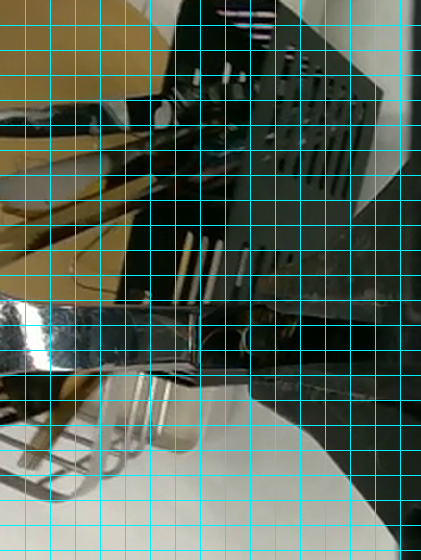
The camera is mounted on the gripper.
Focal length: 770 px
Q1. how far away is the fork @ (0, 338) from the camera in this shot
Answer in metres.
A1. The depth is 0.132 meters.

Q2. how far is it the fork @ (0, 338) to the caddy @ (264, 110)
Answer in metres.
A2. roughly 0.195 meters

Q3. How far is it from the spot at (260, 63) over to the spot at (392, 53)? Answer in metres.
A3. Somewhere around 0.099 meters.

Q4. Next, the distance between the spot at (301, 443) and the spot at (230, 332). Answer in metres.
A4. The distance is about 0.313 meters.

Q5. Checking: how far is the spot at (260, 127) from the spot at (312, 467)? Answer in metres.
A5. I'd say 0.215 meters.

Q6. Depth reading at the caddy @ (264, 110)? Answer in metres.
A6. 0.302 meters, roughly.

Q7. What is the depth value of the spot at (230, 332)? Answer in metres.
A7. Roughly 0.139 meters.

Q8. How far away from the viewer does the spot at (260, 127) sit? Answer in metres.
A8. That's 0.301 meters.

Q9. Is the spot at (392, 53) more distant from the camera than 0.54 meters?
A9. No.

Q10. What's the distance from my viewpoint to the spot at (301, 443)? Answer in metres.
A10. Close to 0.436 meters.

